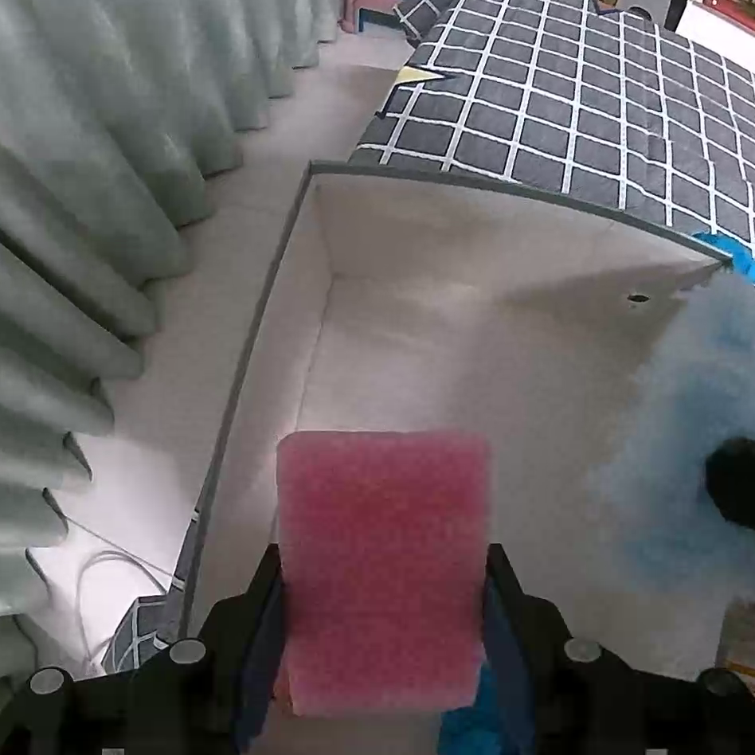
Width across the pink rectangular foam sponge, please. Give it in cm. 4.4 cm
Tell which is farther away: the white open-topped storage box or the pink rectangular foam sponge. The white open-topped storage box
